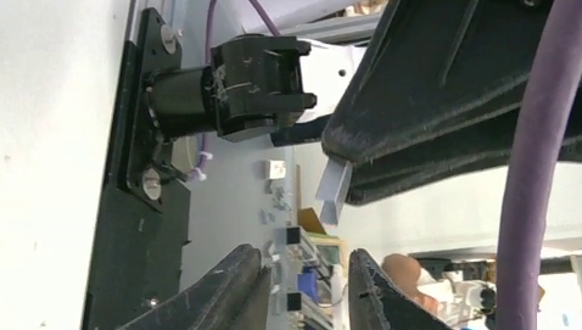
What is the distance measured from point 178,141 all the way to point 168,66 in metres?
0.078

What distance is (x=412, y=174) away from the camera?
6.44 inches

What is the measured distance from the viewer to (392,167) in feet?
0.534

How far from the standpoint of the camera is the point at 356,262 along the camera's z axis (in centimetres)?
12.4

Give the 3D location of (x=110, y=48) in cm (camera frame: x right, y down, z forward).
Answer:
(-15.3, -9.9, 46.5)

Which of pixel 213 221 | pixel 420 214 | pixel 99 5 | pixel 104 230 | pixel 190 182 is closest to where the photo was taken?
pixel 104 230

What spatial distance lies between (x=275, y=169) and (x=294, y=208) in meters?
0.158

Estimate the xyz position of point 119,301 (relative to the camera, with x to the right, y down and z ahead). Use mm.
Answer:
(-135, 108, 420)

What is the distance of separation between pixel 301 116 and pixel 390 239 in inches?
81.65

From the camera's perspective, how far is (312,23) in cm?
84.9

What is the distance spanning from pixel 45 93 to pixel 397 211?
87.71 inches

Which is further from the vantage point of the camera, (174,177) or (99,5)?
(174,177)

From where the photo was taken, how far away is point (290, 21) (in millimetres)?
843

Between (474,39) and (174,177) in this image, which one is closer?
(474,39)

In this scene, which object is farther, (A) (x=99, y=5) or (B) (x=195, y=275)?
(B) (x=195, y=275)

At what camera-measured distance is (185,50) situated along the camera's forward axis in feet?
2.016

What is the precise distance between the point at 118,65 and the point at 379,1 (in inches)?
18.12

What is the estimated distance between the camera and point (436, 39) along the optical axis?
16.0cm

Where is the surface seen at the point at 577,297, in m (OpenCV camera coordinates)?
(1.362, 0.628, 2.379)

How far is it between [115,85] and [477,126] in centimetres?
36.8

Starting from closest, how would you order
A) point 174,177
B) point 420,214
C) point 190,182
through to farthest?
point 174,177, point 190,182, point 420,214

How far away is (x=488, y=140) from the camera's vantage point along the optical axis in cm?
16.8

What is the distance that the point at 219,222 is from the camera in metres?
0.645
